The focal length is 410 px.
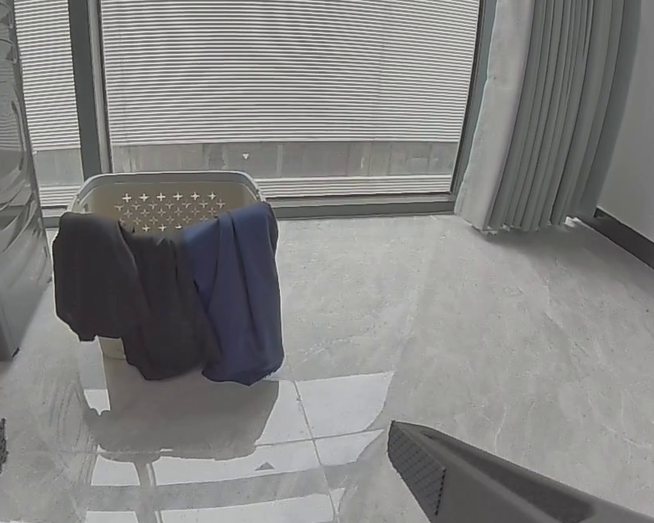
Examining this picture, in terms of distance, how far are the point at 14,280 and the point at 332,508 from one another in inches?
30.46

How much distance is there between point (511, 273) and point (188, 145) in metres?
1.181

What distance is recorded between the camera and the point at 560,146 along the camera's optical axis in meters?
1.523

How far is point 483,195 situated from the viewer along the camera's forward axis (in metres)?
1.551

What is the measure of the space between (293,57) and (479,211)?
0.876 m

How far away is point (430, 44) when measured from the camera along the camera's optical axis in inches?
58.62

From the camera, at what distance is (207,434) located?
706 millimetres

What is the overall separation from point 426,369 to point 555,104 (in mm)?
1084

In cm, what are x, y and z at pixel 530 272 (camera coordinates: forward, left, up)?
(142.8, -69.8, -4.4)

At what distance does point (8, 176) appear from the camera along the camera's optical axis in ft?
2.212

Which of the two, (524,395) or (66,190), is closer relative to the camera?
(524,395)

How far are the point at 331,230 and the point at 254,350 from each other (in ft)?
2.622

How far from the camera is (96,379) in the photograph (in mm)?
746

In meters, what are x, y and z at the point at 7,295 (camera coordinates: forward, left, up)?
(0.683, 0.647, -0.088)

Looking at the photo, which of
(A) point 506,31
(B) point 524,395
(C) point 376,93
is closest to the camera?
(B) point 524,395

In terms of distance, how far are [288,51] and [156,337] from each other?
1070 millimetres

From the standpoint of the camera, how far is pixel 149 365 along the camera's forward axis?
0.740 metres

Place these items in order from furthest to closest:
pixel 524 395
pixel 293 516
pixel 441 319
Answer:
pixel 441 319 → pixel 524 395 → pixel 293 516

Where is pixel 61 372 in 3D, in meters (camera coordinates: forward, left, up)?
(0.733, 0.536, -0.250)

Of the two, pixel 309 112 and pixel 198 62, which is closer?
pixel 198 62

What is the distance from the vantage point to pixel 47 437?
602mm

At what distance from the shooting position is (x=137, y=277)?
64.0 cm
